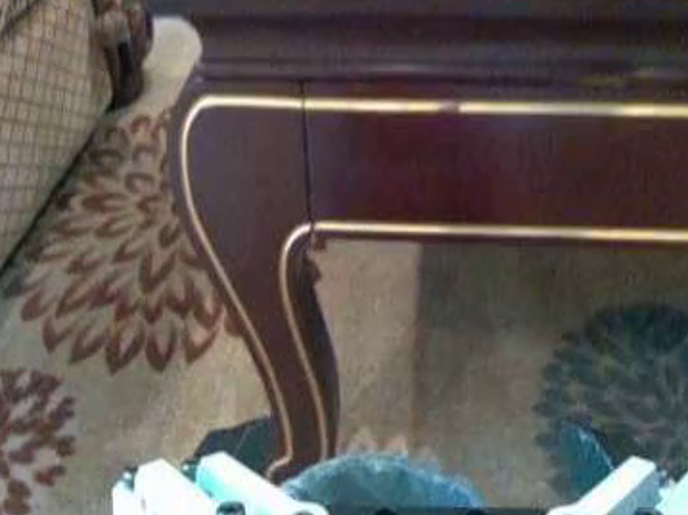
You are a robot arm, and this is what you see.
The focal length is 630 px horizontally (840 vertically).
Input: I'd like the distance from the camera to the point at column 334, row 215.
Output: 54.0 centimetres
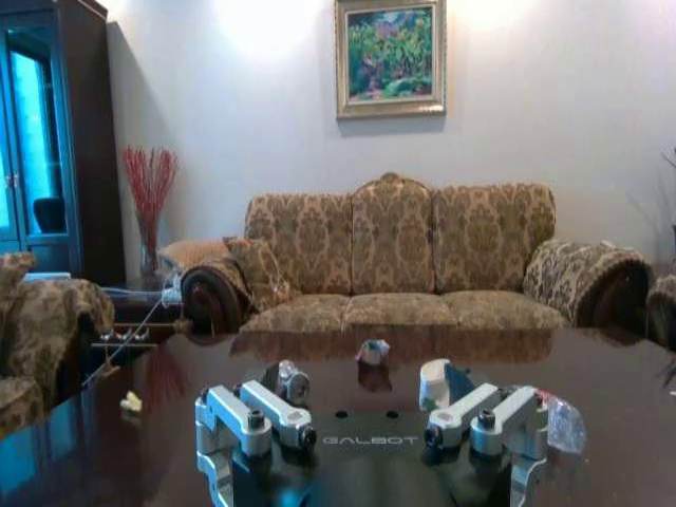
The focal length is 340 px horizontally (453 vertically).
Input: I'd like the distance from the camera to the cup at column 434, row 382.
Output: 66.9 centimetres
